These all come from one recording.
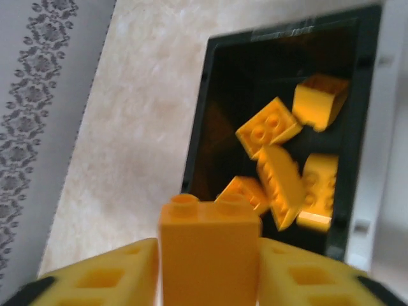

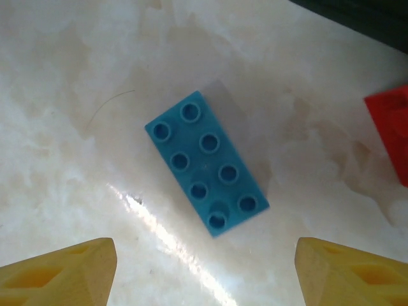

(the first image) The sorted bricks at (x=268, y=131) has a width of 3 centimetres.
